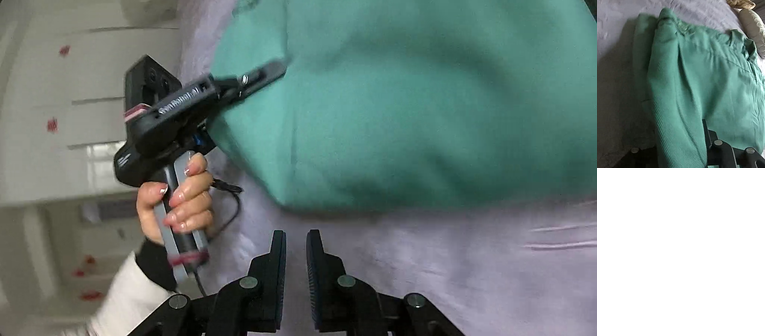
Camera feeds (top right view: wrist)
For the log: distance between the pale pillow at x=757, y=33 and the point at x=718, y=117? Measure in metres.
roughly 0.521 metres
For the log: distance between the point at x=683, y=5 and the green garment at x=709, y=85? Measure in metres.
roughly 0.184 metres
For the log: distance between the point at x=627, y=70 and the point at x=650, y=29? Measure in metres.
roughly 0.067 metres
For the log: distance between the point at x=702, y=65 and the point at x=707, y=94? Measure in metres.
roughly 0.049 metres
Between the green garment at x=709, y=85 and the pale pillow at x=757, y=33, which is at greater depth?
the pale pillow
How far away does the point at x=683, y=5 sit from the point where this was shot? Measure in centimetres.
roughly 18.5 centimetres
